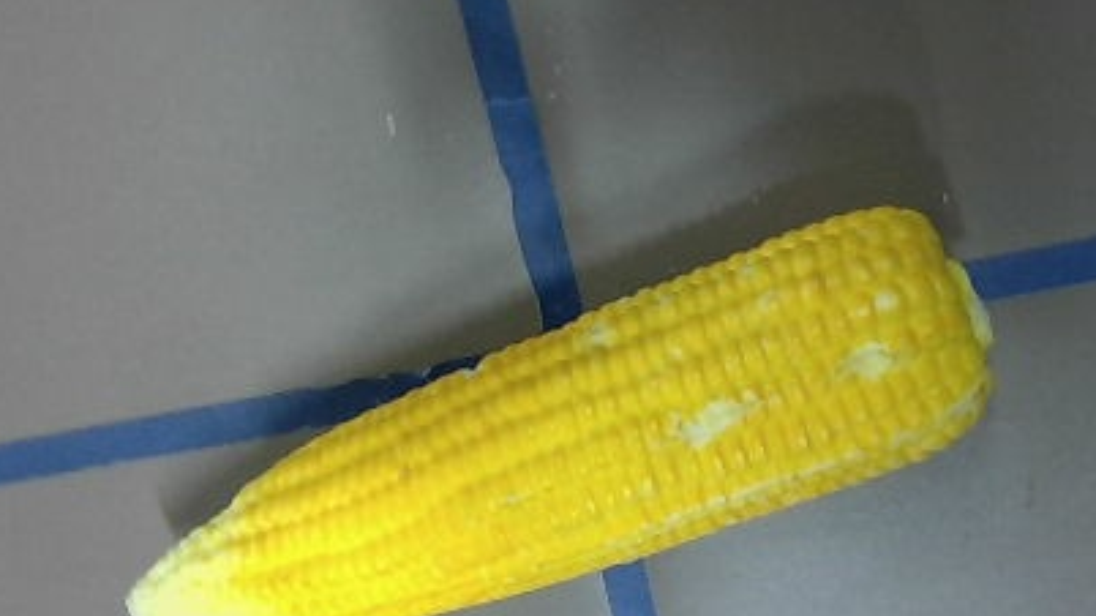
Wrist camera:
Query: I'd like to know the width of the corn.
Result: Approx. 4.6cm.
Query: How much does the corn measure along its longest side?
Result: Approx. 18.6cm.
